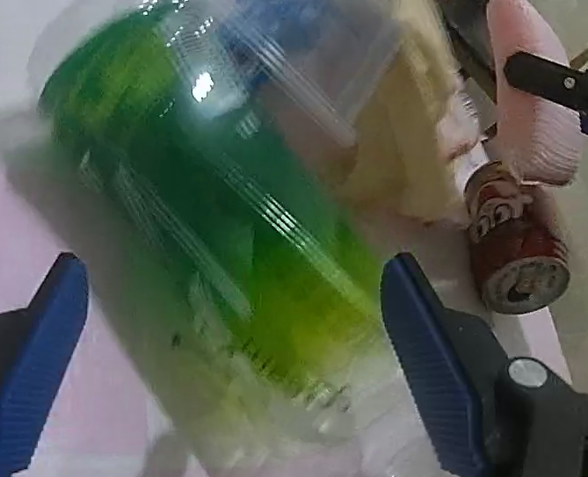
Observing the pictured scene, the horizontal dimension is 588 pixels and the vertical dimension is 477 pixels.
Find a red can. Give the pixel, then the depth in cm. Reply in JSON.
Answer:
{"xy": [518, 244], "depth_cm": 30.6}

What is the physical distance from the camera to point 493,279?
32.0 centimetres

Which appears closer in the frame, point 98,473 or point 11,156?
point 98,473

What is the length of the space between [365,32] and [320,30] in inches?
0.70

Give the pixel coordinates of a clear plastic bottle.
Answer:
(228, 208)

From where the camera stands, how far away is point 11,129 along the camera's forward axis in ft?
0.576

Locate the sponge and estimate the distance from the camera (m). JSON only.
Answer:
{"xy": [534, 113], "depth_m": 0.243}

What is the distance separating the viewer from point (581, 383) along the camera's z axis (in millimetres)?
1422

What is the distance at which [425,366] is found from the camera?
0.097 metres

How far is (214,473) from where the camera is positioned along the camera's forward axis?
17.0 cm

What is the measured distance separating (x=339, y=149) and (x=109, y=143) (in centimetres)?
8.0

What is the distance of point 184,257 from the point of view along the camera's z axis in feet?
0.536

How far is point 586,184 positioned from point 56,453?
5.481ft

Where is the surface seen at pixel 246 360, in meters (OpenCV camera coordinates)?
(-0.014, 0.038, 0.165)

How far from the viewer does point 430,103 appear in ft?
0.724

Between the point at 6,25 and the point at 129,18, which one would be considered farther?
the point at 6,25

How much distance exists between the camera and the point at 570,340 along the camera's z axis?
1.472m

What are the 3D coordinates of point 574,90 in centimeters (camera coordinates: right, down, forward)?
(13.1, -6.1, 22.0)

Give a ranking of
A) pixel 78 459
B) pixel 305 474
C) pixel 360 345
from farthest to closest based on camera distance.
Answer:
pixel 305 474
pixel 360 345
pixel 78 459

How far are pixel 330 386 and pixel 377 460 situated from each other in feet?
0.239
